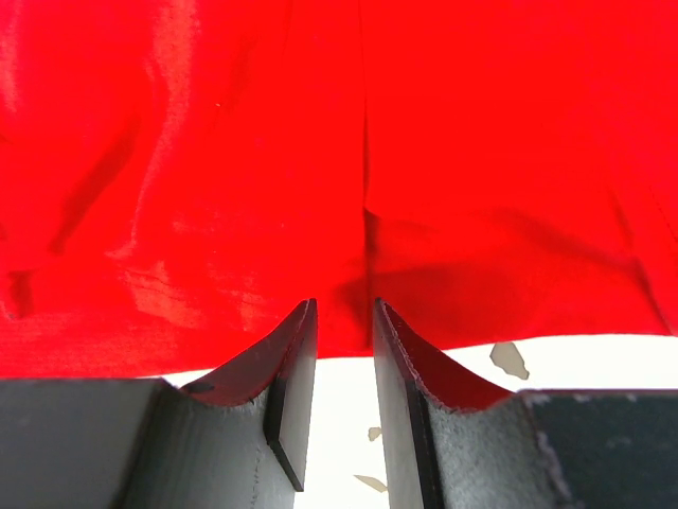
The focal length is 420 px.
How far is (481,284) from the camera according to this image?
14.6 cm

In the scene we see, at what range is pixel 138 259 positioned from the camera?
0.579 ft

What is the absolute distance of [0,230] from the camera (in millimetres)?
178

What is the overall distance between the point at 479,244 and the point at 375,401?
87mm

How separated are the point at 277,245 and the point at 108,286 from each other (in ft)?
0.302

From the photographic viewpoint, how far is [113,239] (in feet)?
0.579

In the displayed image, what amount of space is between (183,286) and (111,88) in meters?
0.080

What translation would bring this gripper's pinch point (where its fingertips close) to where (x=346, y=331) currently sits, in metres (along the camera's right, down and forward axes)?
(0.001, 0.010, 0.017)

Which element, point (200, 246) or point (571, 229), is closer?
point (571, 229)

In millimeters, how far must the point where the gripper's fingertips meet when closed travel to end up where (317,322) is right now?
15

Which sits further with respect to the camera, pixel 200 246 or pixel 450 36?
pixel 200 246

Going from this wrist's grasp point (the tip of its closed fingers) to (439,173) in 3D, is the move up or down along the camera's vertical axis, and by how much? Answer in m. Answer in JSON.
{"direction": "up", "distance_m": 0.046}

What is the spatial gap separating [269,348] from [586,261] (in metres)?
0.105

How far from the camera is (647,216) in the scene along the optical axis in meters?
0.122

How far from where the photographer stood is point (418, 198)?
0.138 meters

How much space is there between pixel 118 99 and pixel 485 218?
0.447 feet

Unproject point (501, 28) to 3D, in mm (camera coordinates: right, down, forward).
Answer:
(44, -66, 117)

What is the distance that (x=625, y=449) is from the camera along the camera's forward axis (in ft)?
0.101

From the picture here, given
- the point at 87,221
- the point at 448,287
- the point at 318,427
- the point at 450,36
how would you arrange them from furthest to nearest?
the point at 318,427 > the point at 87,221 > the point at 448,287 > the point at 450,36

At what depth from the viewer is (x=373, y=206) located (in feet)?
0.467

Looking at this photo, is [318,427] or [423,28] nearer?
[423,28]

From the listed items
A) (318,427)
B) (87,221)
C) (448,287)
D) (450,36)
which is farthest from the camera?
(318,427)

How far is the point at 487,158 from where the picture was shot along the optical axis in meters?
0.130

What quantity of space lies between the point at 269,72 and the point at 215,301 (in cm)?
9.3

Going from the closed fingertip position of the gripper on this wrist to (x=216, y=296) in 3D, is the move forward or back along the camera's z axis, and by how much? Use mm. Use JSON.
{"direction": "forward", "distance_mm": 26}

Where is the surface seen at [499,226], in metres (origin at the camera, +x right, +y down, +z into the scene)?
(0.050, -0.011, 0.137)

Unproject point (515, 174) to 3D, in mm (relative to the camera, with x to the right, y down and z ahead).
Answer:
(52, -27, 129)
